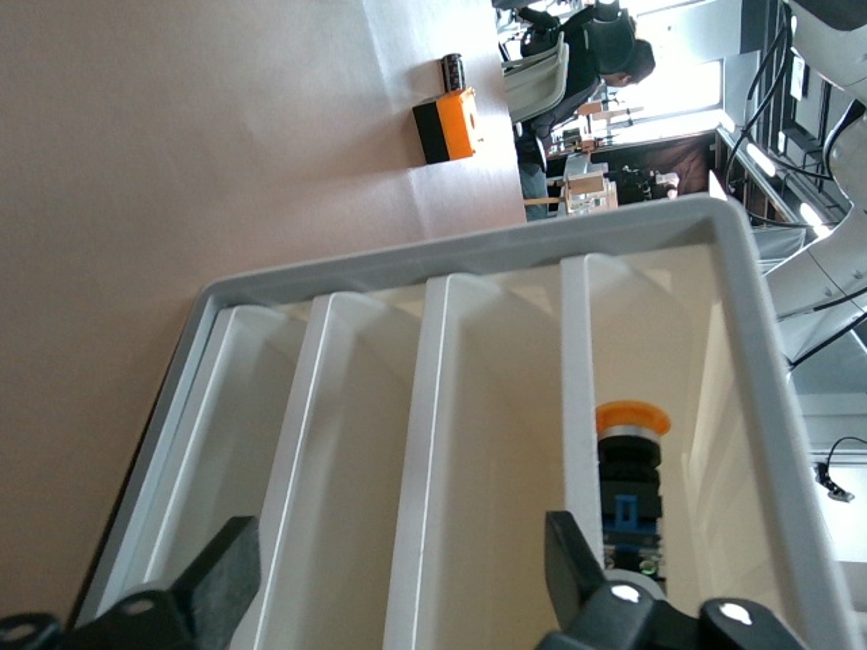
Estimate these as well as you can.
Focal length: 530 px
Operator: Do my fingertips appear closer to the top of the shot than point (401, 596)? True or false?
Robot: True.
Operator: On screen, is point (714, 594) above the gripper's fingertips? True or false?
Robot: False.
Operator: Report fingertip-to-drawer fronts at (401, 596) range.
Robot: 5.2 cm.
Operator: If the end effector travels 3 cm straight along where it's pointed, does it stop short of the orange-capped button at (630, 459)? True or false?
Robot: True
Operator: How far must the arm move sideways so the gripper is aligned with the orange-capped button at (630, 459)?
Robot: Looks like 9.8 cm right.
